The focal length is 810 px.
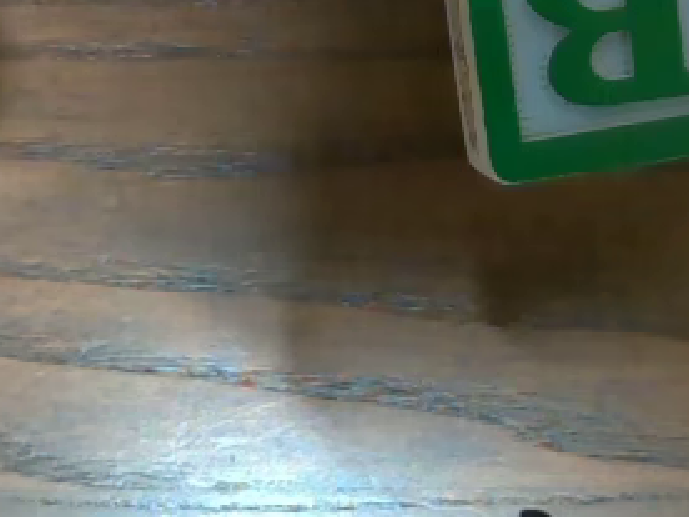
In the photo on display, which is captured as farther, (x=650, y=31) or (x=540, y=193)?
(x=540, y=193)

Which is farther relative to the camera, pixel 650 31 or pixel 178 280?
pixel 178 280

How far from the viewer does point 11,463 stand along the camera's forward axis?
0.133m

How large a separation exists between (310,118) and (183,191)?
22mm

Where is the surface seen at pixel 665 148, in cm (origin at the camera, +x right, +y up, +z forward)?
(3.5, 1.2, 9.0)

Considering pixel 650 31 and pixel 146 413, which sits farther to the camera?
pixel 146 413

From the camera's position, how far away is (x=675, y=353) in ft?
0.404

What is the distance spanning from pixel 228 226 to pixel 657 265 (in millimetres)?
65

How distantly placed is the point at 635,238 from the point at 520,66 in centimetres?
4.4

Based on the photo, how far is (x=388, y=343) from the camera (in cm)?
12.6

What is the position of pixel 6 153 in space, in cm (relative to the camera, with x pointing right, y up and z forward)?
(-5.2, 1.6, 12.5)

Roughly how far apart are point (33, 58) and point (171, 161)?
1.01 inches

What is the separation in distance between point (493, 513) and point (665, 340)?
3.8 centimetres

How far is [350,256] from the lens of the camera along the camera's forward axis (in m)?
0.124

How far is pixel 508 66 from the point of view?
0.293ft

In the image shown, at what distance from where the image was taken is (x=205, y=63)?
121 mm

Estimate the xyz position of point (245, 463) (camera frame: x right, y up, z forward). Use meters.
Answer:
(-0.016, -0.033, 0.130)

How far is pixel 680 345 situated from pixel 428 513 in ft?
0.154

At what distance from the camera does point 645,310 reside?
0.122 m

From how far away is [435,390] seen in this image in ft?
0.414

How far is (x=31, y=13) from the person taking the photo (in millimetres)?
121
